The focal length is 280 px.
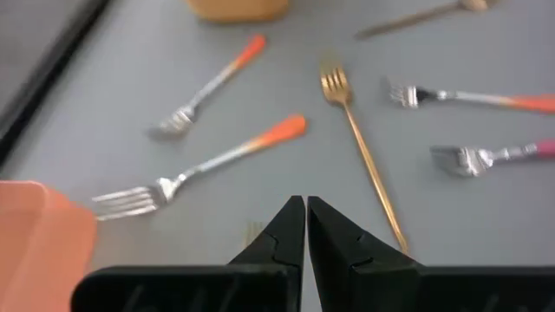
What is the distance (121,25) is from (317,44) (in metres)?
0.247

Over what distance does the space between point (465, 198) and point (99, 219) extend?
1.060ft

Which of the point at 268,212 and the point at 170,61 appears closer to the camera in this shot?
the point at 268,212

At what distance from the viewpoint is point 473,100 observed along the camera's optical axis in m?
0.276

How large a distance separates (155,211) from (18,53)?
307mm

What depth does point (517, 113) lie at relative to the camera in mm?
268

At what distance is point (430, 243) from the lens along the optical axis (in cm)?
22.7

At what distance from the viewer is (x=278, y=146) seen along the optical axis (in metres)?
0.271

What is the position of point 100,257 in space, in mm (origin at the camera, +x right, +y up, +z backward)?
(-156, -86, -241)

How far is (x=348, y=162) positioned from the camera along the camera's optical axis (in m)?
0.260

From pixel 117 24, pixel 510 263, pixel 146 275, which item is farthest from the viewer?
pixel 117 24

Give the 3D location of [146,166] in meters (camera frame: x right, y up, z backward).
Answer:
(-0.129, -0.008, -0.272)

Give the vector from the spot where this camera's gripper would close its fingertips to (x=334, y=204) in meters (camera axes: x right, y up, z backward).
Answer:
(0.037, -0.021, -0.136)

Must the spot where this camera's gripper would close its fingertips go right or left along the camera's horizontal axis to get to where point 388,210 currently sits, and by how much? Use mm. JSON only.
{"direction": "right", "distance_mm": 82}

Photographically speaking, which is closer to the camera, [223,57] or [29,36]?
[223,57]

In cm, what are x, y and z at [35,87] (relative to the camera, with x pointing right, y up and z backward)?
(-26.9, 7.9, -30.6)

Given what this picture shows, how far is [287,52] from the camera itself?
1.038ft

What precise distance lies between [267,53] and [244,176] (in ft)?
0.486

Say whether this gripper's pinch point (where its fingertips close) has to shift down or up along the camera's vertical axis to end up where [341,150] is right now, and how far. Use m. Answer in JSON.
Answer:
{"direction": "up", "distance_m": 0.027}

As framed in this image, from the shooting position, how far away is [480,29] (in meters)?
0.311

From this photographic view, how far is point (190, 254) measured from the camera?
0.237m

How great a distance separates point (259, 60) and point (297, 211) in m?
0.261

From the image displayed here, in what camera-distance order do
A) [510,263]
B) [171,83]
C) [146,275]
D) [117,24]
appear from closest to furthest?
[146,275] → [510,263] → [171,83] → [117,24]

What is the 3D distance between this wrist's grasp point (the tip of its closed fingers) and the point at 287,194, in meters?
0.143

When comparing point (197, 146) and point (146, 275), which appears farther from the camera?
point (197, 146)

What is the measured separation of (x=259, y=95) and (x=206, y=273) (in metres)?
0.274

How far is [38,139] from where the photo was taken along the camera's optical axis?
29.2 cm
